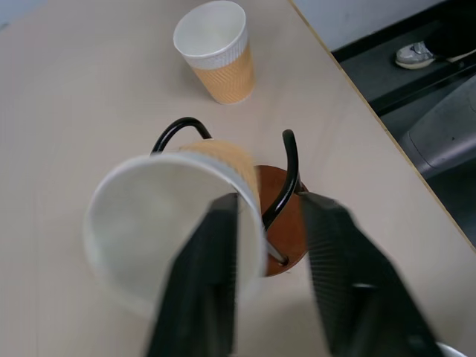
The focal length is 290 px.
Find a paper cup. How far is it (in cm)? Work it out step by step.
Location: (210, 36)
Opposite edges: (185, 57), (249, 48)
Apparent size = sqrt((249 - 185)^2 + (57 - 48)^2) = 65 px
True size ≈ 6.2 cm
Distance = focal length * true size / apparent size = 290 * 6.2 / 65 = 27.7 cm
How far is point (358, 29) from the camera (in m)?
1.053
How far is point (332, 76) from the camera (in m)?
0.312
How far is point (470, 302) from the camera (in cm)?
21.6
